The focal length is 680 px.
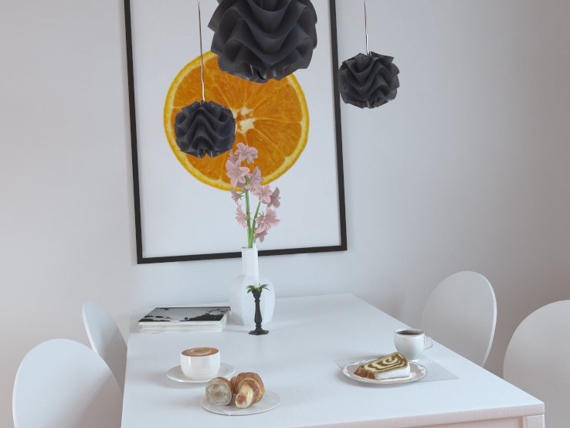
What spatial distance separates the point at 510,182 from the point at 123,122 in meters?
1.54

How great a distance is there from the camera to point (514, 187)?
281 cm

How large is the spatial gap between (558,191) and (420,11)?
36.0 inches

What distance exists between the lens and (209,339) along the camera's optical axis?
2008 mm

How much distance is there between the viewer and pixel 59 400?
1613mm

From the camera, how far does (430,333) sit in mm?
2577

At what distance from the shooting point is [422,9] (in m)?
2.70

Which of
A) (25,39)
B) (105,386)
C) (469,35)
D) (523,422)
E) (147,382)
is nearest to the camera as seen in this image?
(523,422)

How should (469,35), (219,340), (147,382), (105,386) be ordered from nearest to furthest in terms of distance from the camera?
(147,382) → (105,386) → (219,340) → (469,35)

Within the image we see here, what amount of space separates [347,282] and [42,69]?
55.0 inches

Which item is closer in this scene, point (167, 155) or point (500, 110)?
point (167, 155)

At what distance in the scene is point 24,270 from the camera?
2437mm

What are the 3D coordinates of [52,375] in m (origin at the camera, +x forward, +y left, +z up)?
(1.62, 0.55, -0.39)

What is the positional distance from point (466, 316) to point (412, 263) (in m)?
0.38

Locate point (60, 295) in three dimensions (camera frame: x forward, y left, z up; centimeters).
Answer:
(247, 82, -30)

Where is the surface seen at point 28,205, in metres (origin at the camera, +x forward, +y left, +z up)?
(2.43, 0.93, 0.03)

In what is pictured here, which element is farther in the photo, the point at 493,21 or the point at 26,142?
the point at 493,21

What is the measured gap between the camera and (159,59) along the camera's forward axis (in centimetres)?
248

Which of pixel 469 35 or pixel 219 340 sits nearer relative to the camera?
pixel 219 340

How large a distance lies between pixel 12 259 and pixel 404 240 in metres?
1.48

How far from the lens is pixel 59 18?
7.91ft

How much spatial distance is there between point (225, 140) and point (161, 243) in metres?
0.80

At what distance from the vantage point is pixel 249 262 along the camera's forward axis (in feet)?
7.19
